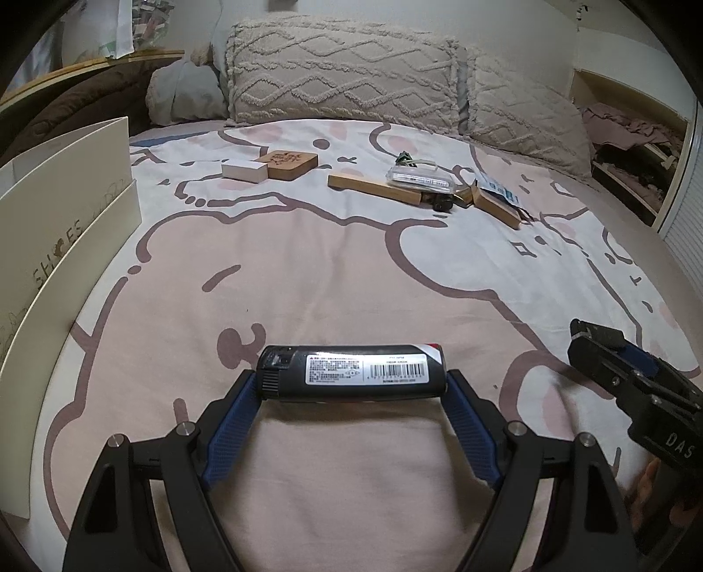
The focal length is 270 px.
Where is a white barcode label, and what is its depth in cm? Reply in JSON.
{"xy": [323, 368], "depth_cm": 10.5}
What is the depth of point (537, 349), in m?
0.142
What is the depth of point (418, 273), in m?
0.181
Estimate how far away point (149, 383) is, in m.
0.107
